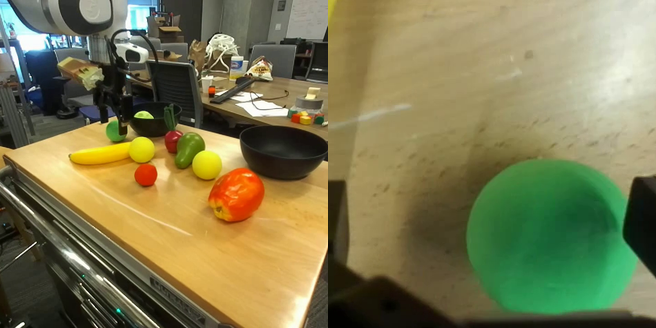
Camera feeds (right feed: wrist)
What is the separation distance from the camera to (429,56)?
18.7 cm

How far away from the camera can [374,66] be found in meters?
0.18

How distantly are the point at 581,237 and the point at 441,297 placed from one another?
80 millimetres

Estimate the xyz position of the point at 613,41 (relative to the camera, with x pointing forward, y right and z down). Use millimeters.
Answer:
(203, 45, -46)

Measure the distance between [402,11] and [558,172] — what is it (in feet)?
0.26

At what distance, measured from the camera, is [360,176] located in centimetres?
19.3

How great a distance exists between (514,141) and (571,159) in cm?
2.6

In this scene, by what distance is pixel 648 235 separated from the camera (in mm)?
153

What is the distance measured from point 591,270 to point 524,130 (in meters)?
0.06

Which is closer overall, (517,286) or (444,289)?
(517,286)

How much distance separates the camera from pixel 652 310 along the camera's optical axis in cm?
24.6

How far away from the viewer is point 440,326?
0.264 ft

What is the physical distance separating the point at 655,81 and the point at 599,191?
2.53 inches

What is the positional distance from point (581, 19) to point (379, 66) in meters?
0.08

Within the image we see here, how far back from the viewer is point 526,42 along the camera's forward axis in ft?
0.64

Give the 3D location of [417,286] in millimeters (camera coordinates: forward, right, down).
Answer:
(214, -32, 53)

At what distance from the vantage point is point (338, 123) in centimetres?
18.6

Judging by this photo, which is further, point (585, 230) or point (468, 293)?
point (468, 293)

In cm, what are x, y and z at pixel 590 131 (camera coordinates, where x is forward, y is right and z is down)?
(21.2, 3.9, -1.3)

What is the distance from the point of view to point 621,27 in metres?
0.20
